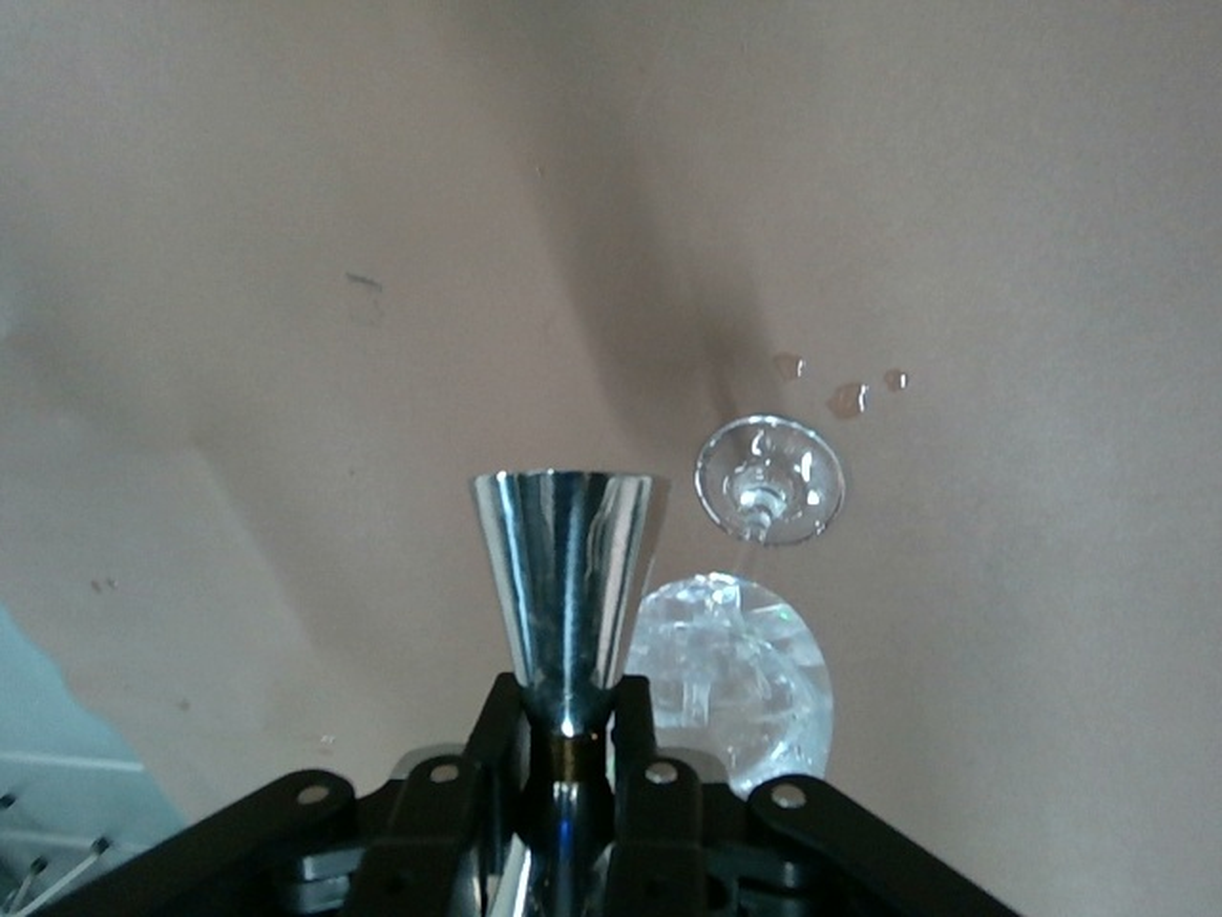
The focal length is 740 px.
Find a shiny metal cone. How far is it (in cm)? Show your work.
Position in the image: (569, 535)
Opposite edges: (558, 734), (570, 472)
Size in pixels = √((570 − 558)² + (734 − 472)²) = 262 px
Actual size ≈ 4.9 cm
Depth = focal length × actual size ÷ size in pixels = 740 × 4.9 ÷ 262 = 13.8 cm
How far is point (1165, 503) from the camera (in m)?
0.298
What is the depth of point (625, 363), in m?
0.343
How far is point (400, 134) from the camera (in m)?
0.322
